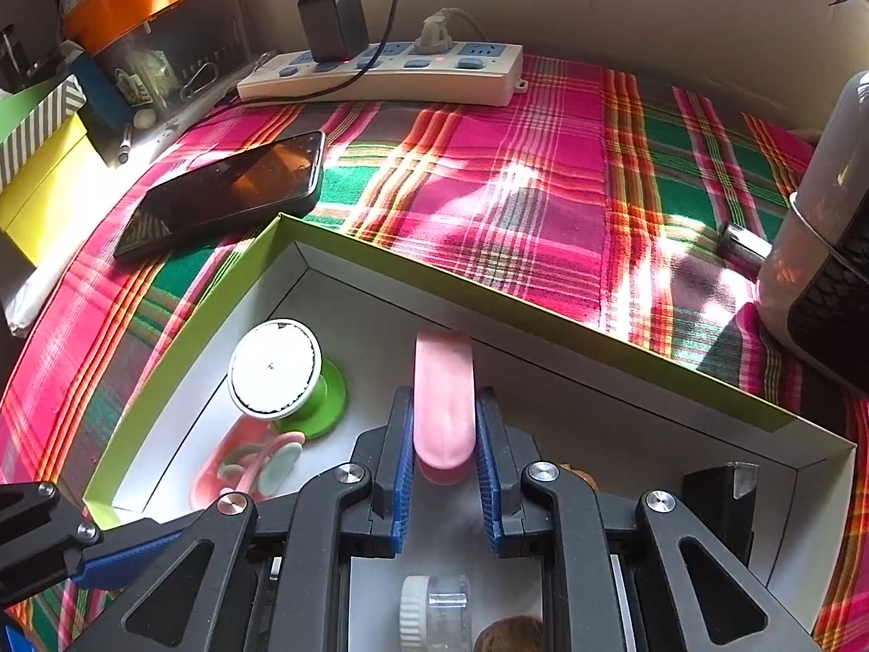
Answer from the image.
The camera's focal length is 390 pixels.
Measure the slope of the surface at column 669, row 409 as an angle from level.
Approx. 87 degrees
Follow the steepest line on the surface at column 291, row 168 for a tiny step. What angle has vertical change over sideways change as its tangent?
Approx. 1 degree
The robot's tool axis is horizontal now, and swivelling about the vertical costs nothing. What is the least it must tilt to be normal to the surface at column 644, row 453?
Approx. 87 degrees
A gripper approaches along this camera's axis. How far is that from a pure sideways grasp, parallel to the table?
Approx. 59 degrees
